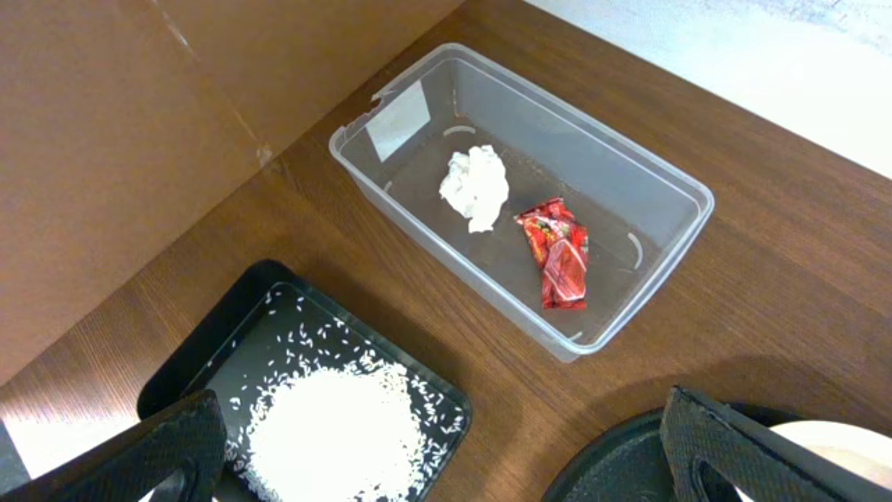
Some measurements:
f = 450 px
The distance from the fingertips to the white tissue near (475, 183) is 40.4 cm.
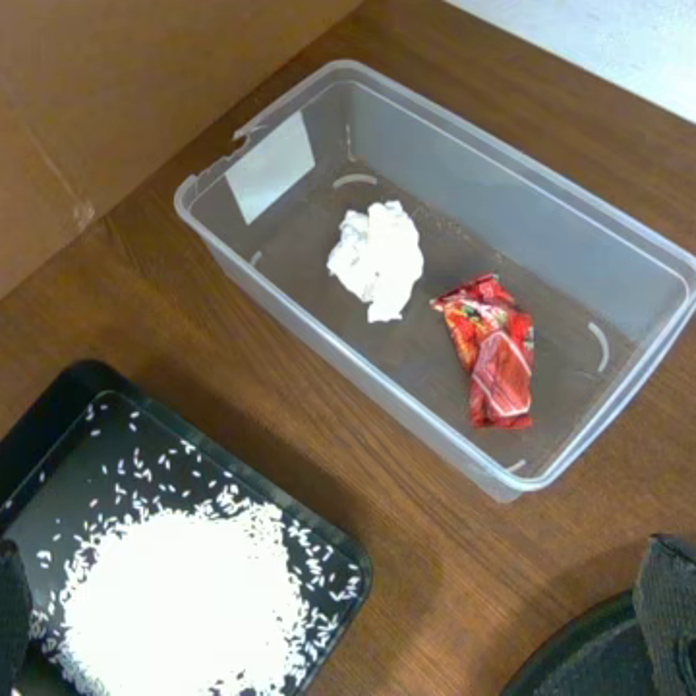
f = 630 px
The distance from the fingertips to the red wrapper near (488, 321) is 36.5 cm.
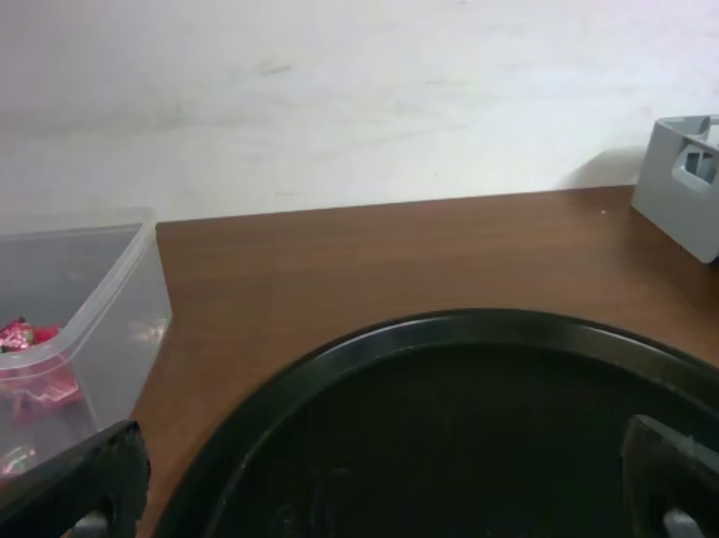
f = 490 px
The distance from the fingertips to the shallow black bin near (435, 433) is 21.9 cm.
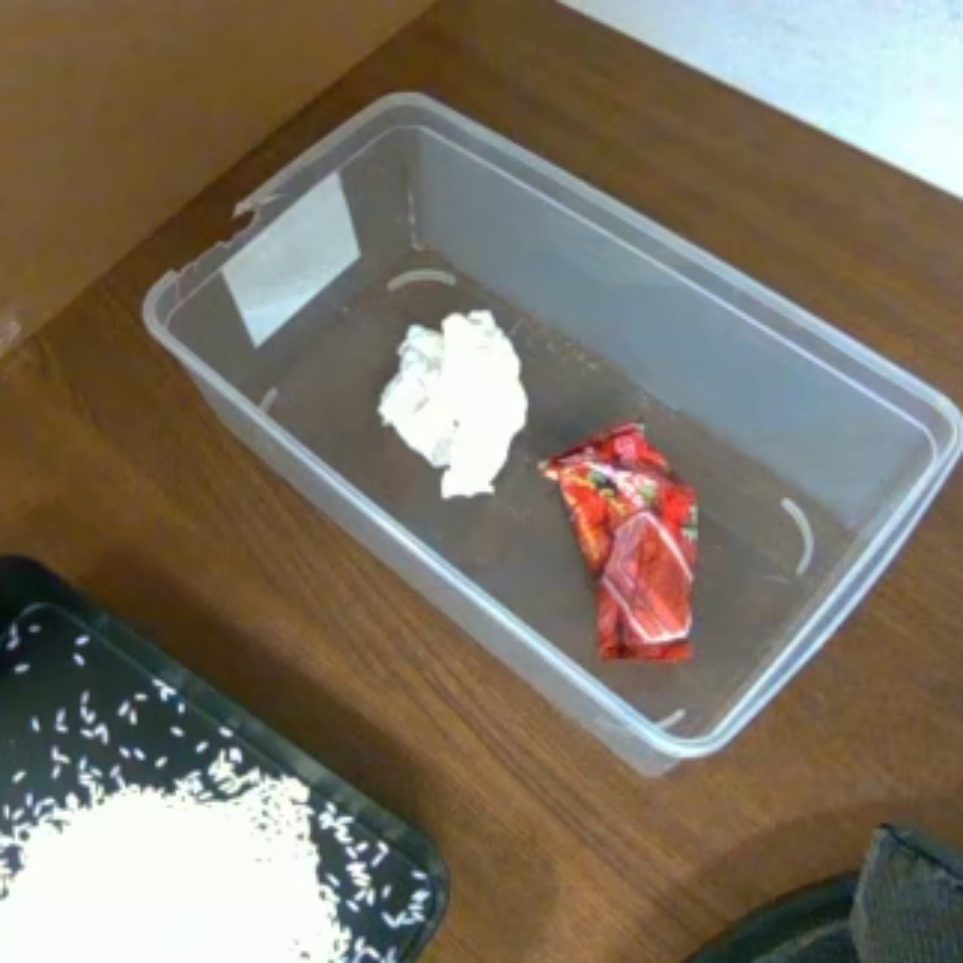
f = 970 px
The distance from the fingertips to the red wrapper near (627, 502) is 36.5 cm.
